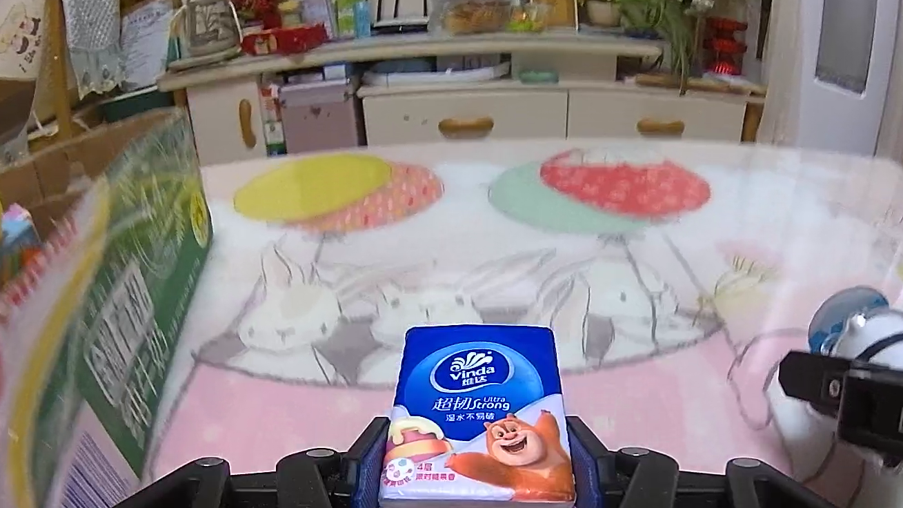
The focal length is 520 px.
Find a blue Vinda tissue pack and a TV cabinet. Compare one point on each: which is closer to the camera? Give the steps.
Blue Vinda tissue pack: at (481, 421), depth ~ 12.9 cm
TV cabinet: at (471, 103), depth ~ 112.1 cm
Compare the depths: 12.9 < 112.1
Answer: blue Vinda tissue pack
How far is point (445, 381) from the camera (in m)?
0.141
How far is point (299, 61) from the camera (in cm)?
106.9
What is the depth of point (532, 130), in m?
1.155
